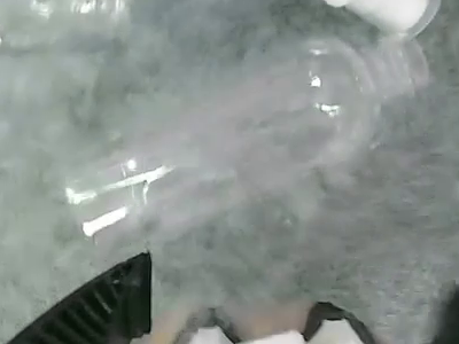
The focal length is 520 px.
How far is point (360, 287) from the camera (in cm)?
22.3
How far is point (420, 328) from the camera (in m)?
0.235
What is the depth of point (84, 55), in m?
0.173
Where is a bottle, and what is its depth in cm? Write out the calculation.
Position in the image: (296, 114)
Edges: (79, 221), (420, 50)
Span in the image = √((420 − 79)² + (221 − 50)²) = 381 px
Physical span ≈ 13.8 cm
Depth = focal length × physical span ÷ span in the image = 520 × 13.8 ÷ 381 = 18.8 cm
